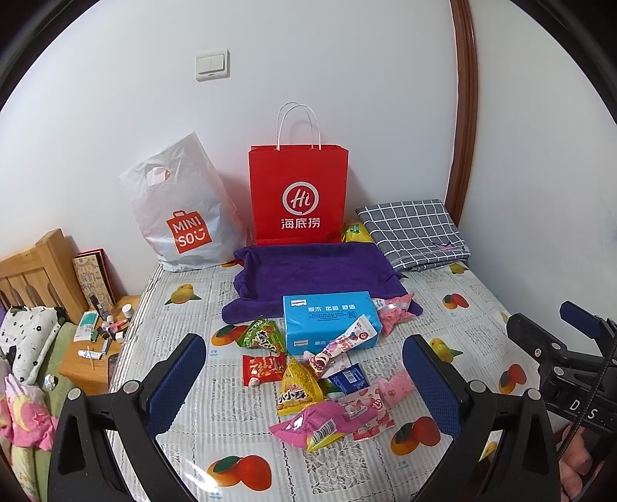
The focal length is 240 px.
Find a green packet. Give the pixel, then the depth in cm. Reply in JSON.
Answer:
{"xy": [261, 334], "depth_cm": 35.5}

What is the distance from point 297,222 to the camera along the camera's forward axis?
57.5cm

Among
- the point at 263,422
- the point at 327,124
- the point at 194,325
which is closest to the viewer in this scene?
the point at 263,422

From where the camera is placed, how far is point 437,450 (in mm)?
222

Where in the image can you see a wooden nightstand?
(100,347)

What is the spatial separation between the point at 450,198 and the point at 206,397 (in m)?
0.923

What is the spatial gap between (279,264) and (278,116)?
387 millimetres

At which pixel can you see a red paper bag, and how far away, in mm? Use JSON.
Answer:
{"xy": [298, 193], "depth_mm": 529}

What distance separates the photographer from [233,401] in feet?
0.978

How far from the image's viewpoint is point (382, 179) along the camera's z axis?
2.206 feet

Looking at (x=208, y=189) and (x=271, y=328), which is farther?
(x=208, y=189)

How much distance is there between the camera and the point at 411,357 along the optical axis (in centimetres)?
9.8

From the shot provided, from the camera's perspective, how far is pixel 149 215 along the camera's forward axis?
1.473ft

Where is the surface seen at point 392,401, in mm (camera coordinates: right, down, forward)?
(129, 194, 291)

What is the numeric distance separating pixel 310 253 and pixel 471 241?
0.598 m

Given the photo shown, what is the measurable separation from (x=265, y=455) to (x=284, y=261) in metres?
0.441

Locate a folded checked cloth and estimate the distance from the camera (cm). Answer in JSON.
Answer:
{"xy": [412, 231], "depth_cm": 65.0}

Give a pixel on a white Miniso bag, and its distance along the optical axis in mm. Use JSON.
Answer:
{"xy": [181, 216], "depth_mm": 469}

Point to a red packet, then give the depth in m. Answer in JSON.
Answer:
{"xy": [263, 368], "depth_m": 0.329}

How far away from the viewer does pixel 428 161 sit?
2.159 feet

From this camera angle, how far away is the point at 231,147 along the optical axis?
544mm

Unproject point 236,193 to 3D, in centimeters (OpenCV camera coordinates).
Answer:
(-18.9, -20.9, 61.9)

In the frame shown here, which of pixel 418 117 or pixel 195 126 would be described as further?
pixel 418 117
